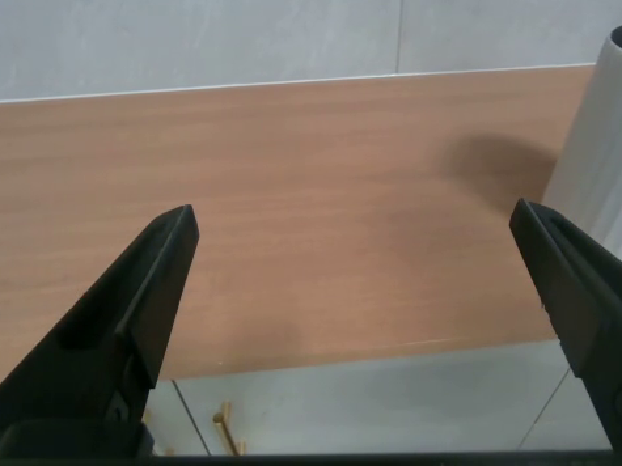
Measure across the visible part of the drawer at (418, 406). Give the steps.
Physical span ~ 38.3 cm
Opposite edges: (199, 430), (550, 393)
Span in pixels = sqrt((550 - 199)**2 + (430 - 393)**2) = 353 px
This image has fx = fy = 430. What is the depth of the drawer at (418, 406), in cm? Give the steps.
Distance = focal length * physical span / span in pixels = 430 * 38.3 / 353 = 46.7 cm
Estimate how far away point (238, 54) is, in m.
0.758
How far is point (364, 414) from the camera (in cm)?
44.1
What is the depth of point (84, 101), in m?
0.752
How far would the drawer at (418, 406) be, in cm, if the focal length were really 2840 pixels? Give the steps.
Distance = focal length * physical span / span in pixels = 2840 * 38.3 / 353 = 308.1 cm
